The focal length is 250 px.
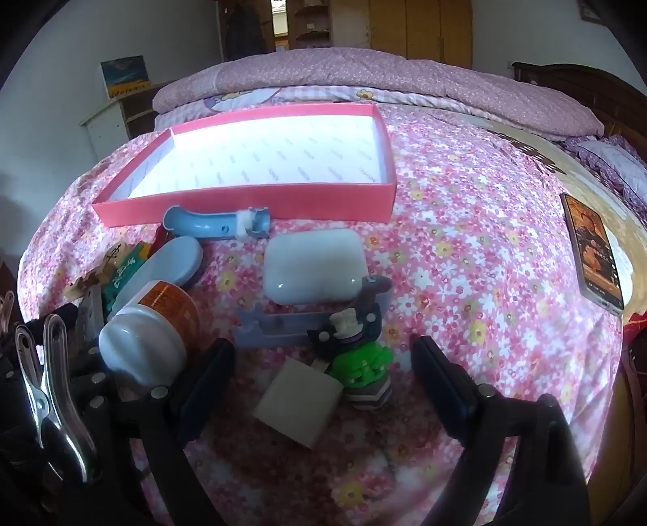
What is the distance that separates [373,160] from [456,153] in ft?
0.366

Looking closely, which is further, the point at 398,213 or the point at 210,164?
the point at 210,164

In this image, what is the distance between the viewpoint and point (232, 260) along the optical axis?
0.148 m

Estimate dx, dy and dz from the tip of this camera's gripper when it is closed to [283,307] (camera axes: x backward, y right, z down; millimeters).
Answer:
(-1, -23, -18)

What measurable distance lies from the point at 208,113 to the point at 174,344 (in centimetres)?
85.3

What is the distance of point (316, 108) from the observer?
24.5cm

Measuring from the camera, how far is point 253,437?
89 mm

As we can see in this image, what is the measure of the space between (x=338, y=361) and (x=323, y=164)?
0.568 feet

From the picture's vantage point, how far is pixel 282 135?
25.6cm

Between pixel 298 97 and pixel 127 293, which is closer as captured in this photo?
pixel 127 293

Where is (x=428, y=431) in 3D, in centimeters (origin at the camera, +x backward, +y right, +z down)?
(-8.7, 4.6, 7.0)

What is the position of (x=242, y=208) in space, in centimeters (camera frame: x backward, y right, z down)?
(-15.5, -5.4, -4.2)

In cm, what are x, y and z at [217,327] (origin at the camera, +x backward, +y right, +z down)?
(-12.3, -5.7, 3.0)

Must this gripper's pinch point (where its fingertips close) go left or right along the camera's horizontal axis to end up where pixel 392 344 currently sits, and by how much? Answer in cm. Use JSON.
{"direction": "right", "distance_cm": 3.2}

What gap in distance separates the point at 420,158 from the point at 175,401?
266mm

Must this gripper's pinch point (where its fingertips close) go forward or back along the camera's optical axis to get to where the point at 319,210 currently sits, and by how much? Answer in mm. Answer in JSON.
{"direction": "forward", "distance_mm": 28}

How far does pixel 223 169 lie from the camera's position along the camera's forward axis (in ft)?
0.708

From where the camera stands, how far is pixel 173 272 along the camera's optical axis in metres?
0.129

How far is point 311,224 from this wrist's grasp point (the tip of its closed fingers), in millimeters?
76

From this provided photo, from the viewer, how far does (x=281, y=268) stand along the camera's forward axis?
0.126 m

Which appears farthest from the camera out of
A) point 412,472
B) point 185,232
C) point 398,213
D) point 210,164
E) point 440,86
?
point 440,86

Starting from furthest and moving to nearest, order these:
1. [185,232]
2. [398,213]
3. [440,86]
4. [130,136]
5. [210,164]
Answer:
[130,136], [440,86], [210,164], [398,213], [185,232]

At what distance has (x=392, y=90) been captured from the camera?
0.611 m

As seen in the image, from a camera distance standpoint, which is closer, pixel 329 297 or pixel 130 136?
pixel 329 297

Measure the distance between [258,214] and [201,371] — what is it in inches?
4.05

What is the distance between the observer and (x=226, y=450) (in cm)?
8.4

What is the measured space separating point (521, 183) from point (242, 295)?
11.66 inches
